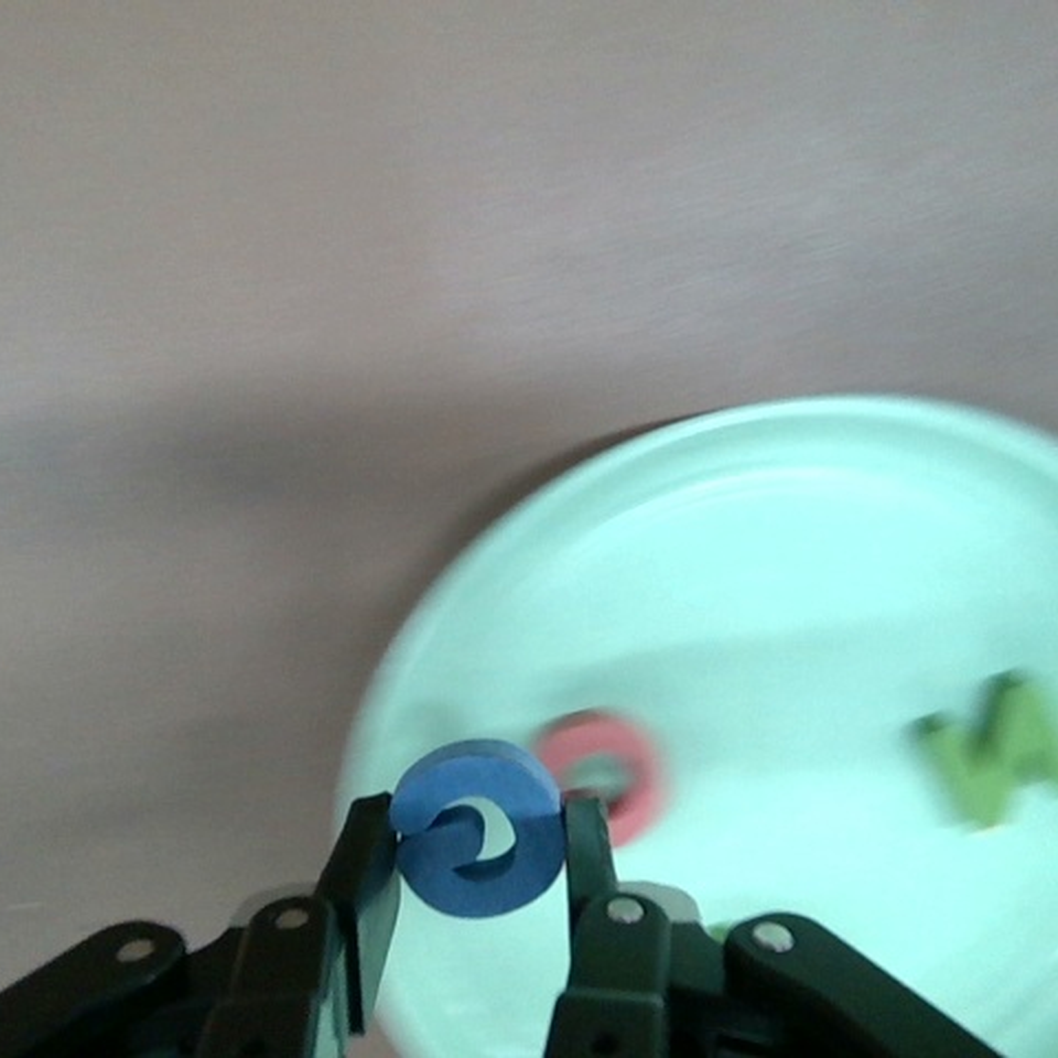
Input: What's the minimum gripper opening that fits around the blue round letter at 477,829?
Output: 2.9 cm
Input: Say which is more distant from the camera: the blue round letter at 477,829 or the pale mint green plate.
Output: the pale mint green plate
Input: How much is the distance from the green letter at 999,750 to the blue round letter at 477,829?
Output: 12.9 cm
